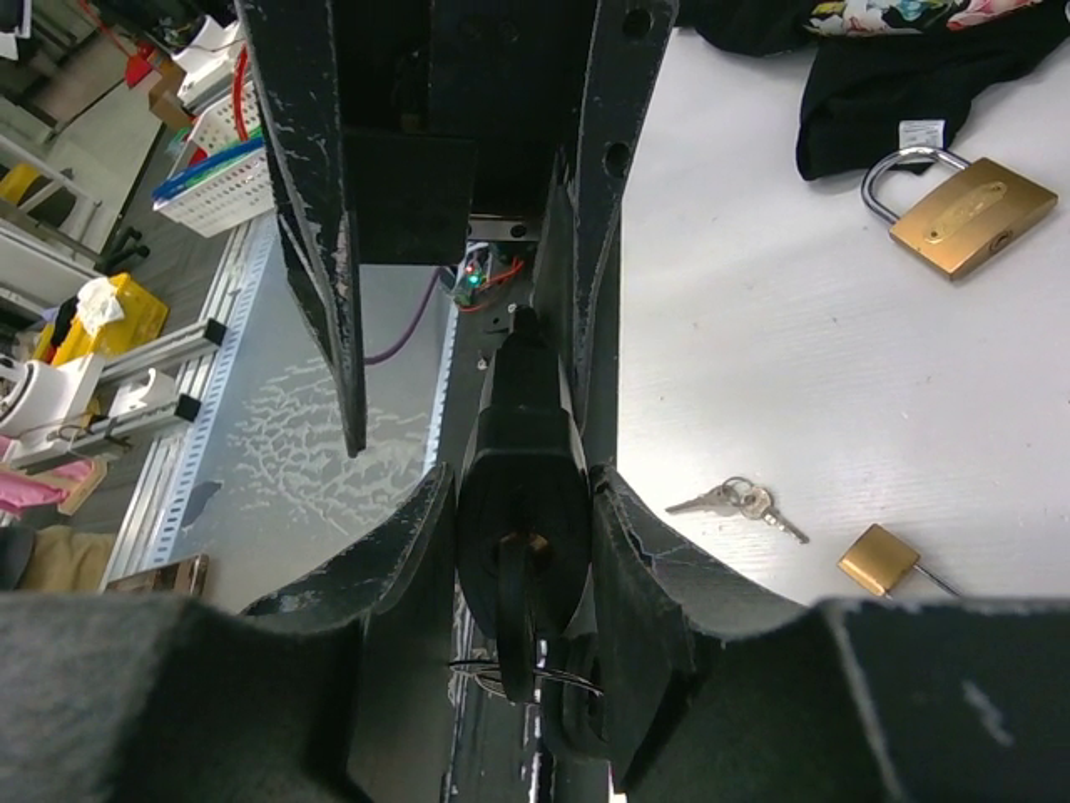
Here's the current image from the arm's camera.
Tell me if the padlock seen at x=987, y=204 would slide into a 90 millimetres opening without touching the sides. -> yes
